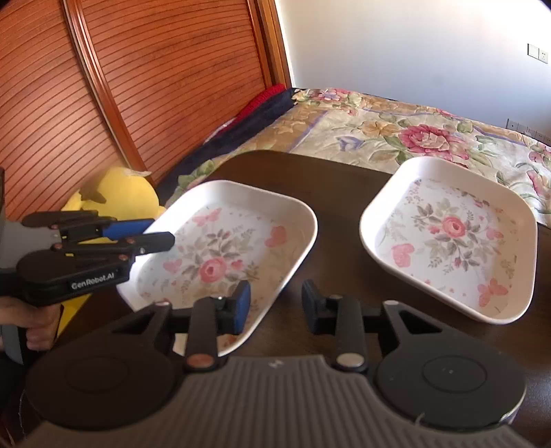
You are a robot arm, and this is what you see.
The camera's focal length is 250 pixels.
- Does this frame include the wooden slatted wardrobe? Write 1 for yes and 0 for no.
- 1
